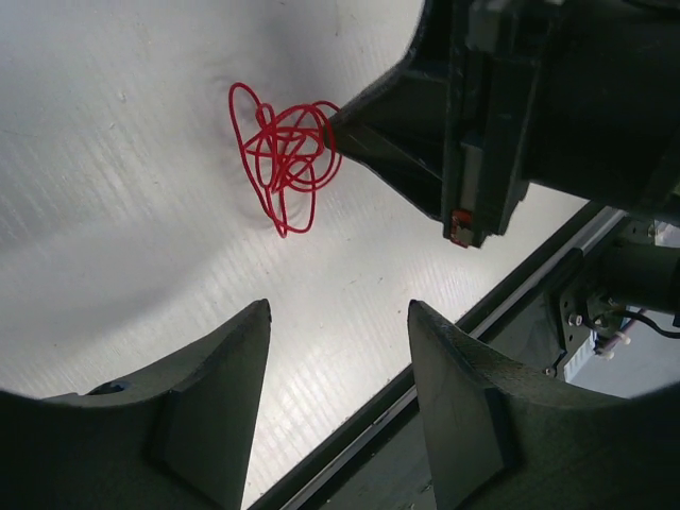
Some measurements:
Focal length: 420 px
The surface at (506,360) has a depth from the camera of 90 millimeters.
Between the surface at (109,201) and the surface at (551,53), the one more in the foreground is the surface at (551,53).
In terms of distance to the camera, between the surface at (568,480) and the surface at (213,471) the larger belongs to the surface at (213,471).
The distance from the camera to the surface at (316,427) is 249 millimeters.
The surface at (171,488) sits 69 millimeters from the camera.
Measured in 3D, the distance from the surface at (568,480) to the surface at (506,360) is 41 millimeters.
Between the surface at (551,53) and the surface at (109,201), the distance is 161 millimeters.
